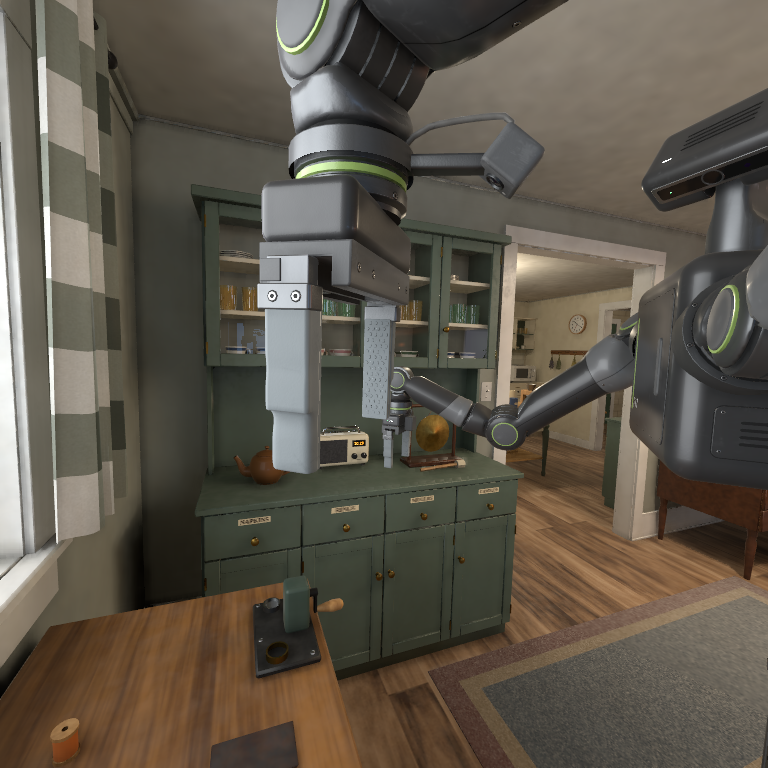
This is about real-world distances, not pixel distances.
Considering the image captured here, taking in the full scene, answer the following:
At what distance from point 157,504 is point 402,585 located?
45.06 inches

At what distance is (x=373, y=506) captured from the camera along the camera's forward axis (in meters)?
1.52

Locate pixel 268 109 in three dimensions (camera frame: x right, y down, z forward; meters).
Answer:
(-0.453, -1.077, 1.479)

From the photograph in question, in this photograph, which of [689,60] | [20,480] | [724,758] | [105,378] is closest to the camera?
[20,480]

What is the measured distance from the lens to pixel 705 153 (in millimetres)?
476

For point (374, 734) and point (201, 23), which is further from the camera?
point (374, 734)

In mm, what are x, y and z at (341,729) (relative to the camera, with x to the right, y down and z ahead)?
(-68, 549, 599)

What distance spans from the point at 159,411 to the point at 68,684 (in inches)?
45.73

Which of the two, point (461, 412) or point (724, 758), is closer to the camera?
point (461, 412)

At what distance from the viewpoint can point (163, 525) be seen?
1.71 meters

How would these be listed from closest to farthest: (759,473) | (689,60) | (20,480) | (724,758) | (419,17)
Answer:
(419,17) → (759,473) → (20,480) → (689,60) → (724,758)

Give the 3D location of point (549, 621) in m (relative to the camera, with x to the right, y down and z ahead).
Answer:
(0.861, 1.235, 1.960)

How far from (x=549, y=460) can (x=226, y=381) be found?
444.4 centimetres

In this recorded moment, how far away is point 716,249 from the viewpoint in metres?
0.51

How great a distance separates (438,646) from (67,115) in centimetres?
218.2

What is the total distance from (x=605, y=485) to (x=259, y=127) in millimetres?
3782

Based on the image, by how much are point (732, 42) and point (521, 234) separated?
1143 mm

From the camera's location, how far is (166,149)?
158.1cm

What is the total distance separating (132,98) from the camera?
143.5 centimetres

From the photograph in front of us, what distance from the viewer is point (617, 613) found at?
79.85 inches

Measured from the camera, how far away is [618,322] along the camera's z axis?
7537mm

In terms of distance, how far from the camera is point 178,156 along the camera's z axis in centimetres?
159.9
